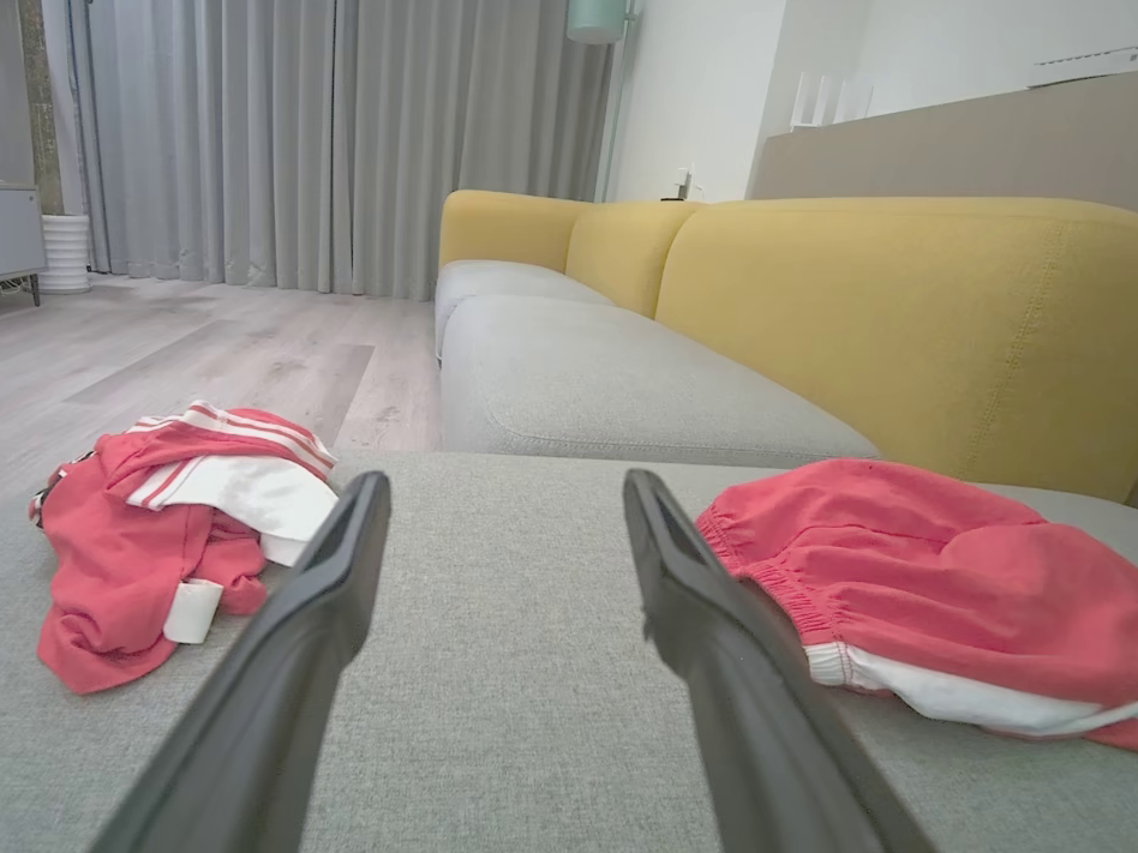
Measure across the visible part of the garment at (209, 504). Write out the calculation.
Physical size ≈ 15.9 cm
Endpoints: (53, 595), (320, 441)
Size in pixels = √((320 - 53)² + (595 - 441)²) = 308 px
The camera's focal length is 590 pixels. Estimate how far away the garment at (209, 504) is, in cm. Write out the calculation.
Distance from the camera = focal length · physical size / size in pixels = 590 · 15.9 / 308 = 30.5 cm
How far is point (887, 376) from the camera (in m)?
0.840
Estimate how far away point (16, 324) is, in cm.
217.7
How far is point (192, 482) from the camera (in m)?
0.292
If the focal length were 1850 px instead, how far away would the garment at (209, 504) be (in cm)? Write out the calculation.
Distance from the camera = focal length · physical size / size in pixels = 1850 · 15.9 / 308 = 95.5 cm
